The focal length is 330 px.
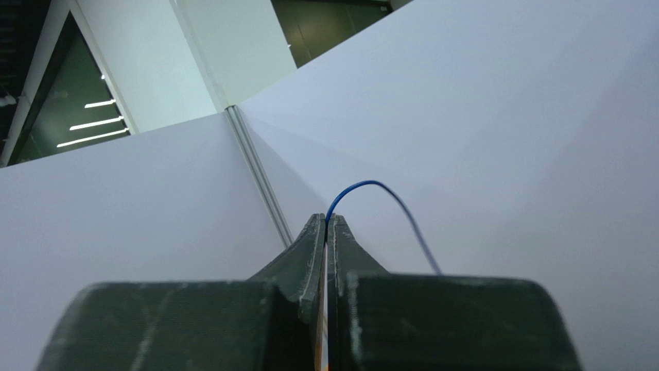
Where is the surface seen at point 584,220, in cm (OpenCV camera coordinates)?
(50.2, 7.1, 63.7)

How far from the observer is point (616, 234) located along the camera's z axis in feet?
2.014

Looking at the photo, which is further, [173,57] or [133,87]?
[133,87]

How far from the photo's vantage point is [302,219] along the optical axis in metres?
1.104

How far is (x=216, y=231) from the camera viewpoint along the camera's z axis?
1.013m

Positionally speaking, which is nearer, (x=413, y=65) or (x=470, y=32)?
(x=470, y=32)

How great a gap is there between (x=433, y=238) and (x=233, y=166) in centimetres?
66.4

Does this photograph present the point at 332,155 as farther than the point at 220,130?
No

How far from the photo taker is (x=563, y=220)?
25.88 inches

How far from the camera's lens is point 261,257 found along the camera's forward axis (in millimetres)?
1116

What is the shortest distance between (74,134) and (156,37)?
8.614 ft

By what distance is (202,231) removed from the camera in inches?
38.59

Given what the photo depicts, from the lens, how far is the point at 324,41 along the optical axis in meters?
3.479

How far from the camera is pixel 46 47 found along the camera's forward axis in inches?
116.42

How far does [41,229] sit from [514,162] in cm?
101.5

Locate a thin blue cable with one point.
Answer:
[363,184]

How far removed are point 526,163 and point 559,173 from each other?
0.197ft

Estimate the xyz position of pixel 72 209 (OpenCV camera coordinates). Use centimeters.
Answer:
(-58.8, 6.0, 76.3)
